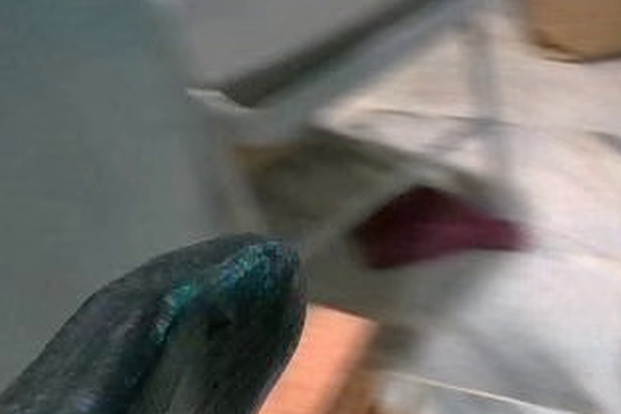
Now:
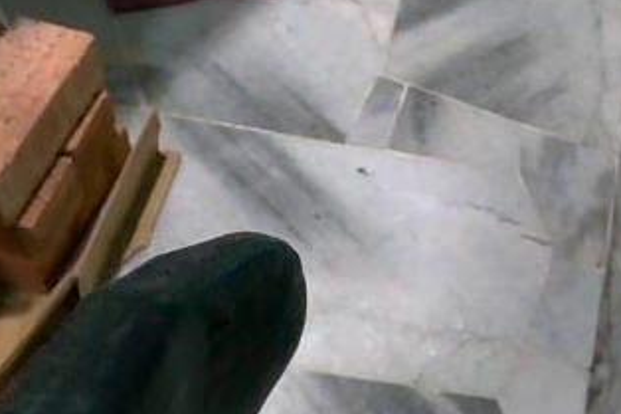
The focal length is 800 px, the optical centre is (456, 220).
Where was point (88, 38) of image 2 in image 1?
[363, 323]
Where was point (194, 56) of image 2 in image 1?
[444, 315]
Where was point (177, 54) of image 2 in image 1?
[427, 312]
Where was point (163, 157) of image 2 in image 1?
out of view
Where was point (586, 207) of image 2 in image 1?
out of view
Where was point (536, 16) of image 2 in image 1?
out of view
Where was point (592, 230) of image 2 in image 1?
out of view
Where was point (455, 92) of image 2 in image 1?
out of view
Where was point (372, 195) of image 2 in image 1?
out of view
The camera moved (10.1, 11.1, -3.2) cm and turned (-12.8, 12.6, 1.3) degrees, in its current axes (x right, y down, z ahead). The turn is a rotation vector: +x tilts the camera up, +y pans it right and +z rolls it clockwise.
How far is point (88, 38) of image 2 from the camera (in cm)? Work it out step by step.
In image 1: (363, 323)
Lens distortion: small
Corrected for the turn = (363, 323) rotated by (12.8, -12.6, -1.3) degrees = (177, 148)
Parallax in y = 148 - 38 = 110 px
Pixels from centre = 148 - 220 = -72 px
Depth = (focal length × move down - pixels from centre × move ahead) / parallax = (800 × 11.1 - (-72) × (-3.2)) / 110 = (8880 - 230.4) / 110 = 8649.6 / 110 = 78.6 cm
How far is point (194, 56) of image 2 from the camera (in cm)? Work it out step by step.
In image 1: (444, 315)
Lens distortion: small
Corrected for the turn = (444, 315) rotated by (12.8, -12.6, -1.3) degrees = (264, 137)
Parallax in y = 137 - 56 = 81 px
Pixels from centre = 137 - 220 = -83 px
Depth = (focal length × move down - pixels from centre × move ahead) / parallax = (800 × 11.1 - (-83) × (-3.2)) / 81 = (8880 - 265.6) / 81 = 8614.4 / 81 = 106.4 cm
